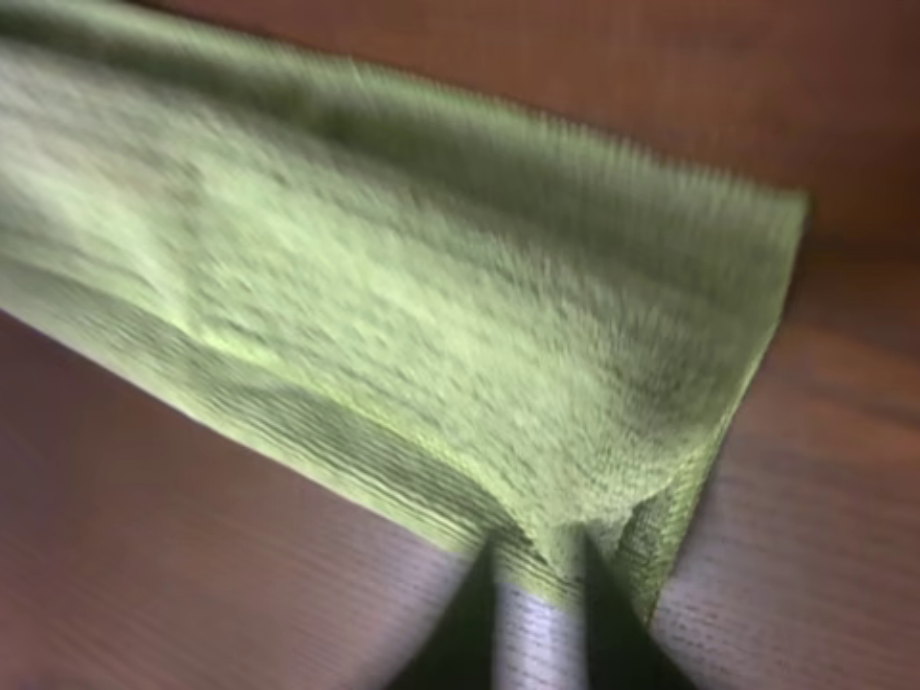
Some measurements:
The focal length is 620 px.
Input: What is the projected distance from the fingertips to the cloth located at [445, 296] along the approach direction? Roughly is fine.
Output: Estimated 9cm.
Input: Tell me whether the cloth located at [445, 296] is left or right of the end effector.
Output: Left, I think.
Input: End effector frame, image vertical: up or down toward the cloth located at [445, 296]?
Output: Shift up, then it points at the cloth located at [445, 296].
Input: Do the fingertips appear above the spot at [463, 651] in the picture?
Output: Yes.
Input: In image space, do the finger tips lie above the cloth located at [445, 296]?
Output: No.
